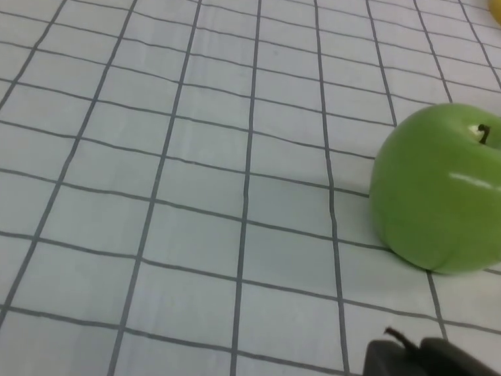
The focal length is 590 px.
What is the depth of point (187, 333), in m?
0.246
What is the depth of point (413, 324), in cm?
27.3
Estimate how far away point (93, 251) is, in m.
0.268
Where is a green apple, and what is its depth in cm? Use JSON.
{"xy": [461, 189], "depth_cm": 25.9}
